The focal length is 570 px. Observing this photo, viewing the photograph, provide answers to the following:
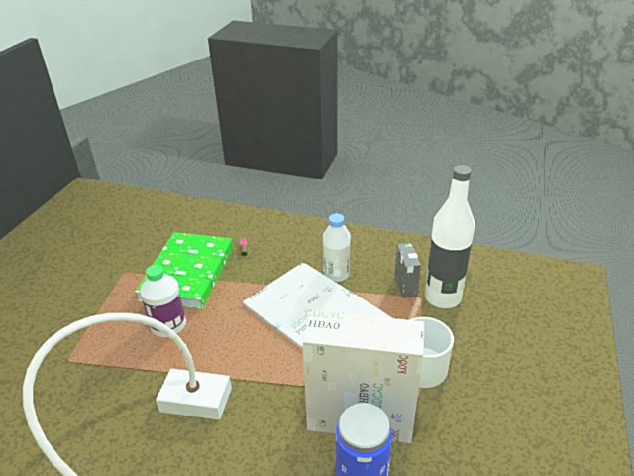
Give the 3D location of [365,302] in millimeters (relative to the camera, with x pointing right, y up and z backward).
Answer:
(97, -130, -1143)

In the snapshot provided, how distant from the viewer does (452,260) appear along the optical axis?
1.06m

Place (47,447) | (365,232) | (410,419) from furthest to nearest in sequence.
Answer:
(365,232) → (410,419) → (47,447)

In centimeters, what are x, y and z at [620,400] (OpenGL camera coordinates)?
(51.8, -27.6, -95.6)

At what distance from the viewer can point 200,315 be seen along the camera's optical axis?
1.14 metres

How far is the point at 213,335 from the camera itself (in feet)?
3.59

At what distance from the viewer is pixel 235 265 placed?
1.26m

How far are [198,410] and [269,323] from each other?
22.9 cm

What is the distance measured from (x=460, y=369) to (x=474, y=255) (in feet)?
1.10

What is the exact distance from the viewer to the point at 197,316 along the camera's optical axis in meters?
1.14

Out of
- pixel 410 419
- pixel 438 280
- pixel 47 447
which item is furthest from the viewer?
pixel 438 280

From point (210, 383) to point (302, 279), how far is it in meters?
0.32

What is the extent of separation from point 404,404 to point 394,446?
0.326 feet

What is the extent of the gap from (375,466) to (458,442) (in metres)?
0.19

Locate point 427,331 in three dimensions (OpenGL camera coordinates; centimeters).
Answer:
(20.0, -16.9, -102.5)

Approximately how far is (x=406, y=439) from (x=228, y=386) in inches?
12.22

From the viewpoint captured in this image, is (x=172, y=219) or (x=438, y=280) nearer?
(x=438, y=280)

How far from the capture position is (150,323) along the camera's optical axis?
2.666 feet

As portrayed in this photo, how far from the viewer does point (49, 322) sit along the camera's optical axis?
1.14 metres

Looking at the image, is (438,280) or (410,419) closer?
(410,419)

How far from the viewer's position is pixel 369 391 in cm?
84.1

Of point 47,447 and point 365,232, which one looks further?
point 365,232

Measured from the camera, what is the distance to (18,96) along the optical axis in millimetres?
1335
